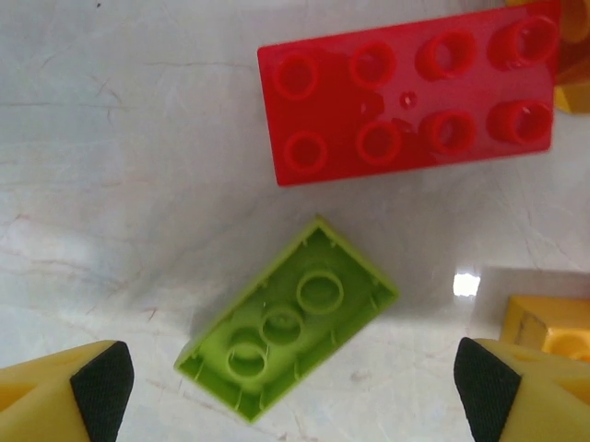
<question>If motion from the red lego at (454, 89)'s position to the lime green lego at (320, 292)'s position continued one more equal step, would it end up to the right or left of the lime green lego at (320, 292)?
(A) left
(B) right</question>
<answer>(A)</answer>
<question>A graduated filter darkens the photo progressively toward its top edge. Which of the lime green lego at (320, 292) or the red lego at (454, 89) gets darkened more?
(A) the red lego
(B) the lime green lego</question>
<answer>(A)</answer>
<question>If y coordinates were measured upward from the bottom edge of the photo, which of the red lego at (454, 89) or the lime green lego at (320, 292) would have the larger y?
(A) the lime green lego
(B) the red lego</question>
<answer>(B)</answer>
